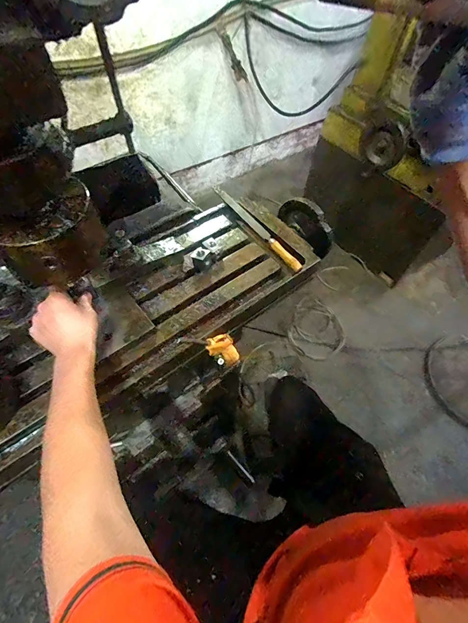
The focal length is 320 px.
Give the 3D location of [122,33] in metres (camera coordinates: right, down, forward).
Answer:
(-0.442, -1.103, 1.249)

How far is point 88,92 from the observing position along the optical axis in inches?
51.07

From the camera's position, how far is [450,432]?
1.34m

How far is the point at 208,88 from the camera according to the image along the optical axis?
5.308 ft

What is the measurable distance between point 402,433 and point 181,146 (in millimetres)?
1814

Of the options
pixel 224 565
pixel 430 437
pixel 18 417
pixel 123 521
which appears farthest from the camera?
pixel 430 437

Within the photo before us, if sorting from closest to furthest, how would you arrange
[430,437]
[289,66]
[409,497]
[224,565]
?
[224,565] → [409,497] → [430,437] → [289,66]

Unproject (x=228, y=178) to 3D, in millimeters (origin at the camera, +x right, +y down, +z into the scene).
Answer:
(-38, -893, 2115)

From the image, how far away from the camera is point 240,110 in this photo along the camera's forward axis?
181.6cm

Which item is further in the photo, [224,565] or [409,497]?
[409,497]

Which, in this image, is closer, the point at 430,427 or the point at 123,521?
the point at 123,521

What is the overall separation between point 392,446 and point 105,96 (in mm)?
1883

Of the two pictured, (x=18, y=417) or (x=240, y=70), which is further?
(x=240, y=70)

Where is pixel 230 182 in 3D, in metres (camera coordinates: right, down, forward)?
(-0.022, -0.881, 2.150)

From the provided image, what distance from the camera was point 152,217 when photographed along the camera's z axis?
616 millimetres

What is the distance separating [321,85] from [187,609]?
2.32 m

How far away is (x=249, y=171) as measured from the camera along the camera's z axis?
2183 mm

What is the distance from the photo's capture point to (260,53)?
1.72 metres

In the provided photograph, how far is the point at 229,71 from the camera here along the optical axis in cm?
157.0

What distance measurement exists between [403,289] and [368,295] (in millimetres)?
213

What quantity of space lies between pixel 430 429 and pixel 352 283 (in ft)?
2.50

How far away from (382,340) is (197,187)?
1.42 meters

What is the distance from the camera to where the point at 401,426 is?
133.1cm
